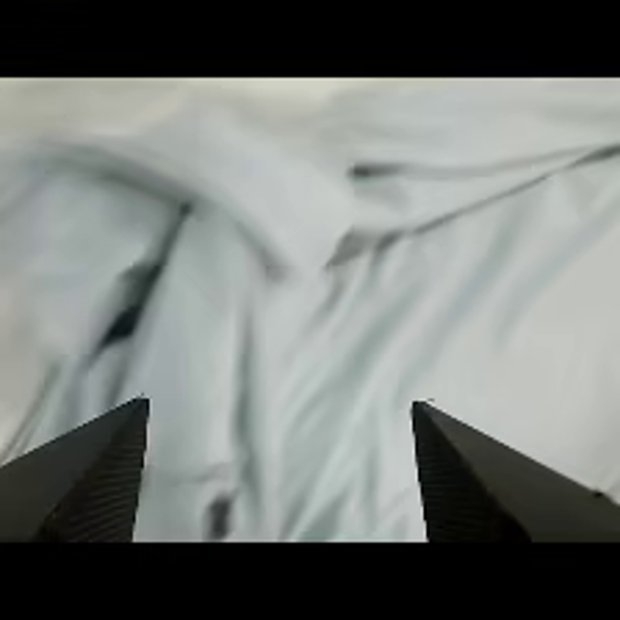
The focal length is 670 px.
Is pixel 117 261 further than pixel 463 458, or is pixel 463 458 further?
pixel 117 261

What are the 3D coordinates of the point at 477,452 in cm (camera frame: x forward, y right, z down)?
(9.6, 2.7, 1.9)

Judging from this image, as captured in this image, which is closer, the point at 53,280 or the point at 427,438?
the point at 427,438

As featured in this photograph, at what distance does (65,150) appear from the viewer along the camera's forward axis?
0.814ft

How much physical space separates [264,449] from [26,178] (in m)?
0.17

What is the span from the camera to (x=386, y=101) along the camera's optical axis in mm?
330

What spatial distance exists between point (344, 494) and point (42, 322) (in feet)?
0.64

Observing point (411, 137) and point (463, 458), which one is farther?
point (411, 137)

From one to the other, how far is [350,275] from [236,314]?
67 millimetres

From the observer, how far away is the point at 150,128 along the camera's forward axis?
26.5 cm

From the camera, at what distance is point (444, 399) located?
0.40 metres

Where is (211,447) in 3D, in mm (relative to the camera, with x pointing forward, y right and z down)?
(314, -36, 60)

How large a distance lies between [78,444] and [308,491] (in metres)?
0.27

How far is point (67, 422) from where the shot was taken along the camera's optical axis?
272mm

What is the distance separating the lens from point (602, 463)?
0.52 meters

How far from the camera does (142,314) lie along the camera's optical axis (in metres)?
0.28

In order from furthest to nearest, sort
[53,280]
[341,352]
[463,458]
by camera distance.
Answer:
[341,352], [53,280], [463,458]

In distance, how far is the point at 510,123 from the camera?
386 millimetres

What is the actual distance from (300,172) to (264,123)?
29 millimetres

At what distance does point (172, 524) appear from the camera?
12.30 inches

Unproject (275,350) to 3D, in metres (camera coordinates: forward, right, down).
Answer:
(0.322, -0.007, 0.014)

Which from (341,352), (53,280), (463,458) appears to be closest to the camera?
(463,458)

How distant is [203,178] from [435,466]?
0.20 m
